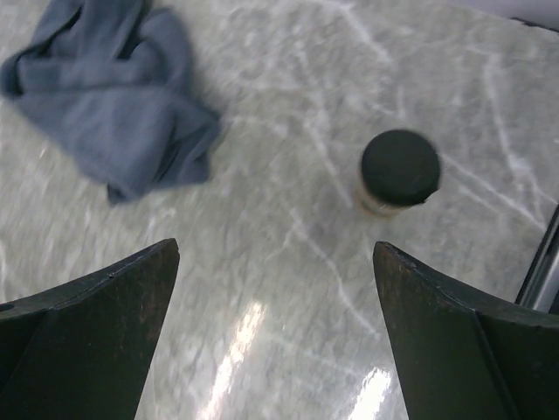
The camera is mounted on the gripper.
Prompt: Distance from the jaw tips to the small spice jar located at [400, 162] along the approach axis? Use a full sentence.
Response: The small spice jar located at [400, 162] lies ahead of the gripper tips, along the gripper axis, by 4.8 centimeters.

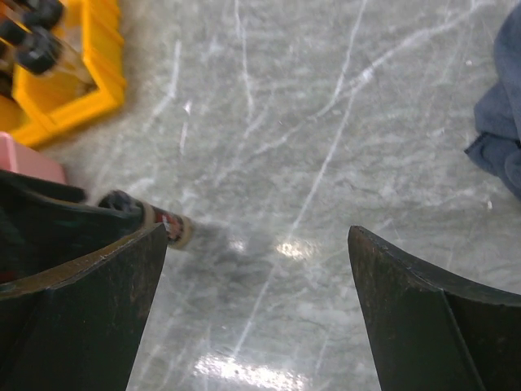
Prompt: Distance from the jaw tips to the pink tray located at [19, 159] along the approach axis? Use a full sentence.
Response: The pink tray located at [19, 159] lies ahead of the gripper tips, along the gripper axis, by 20.5 centimeters.

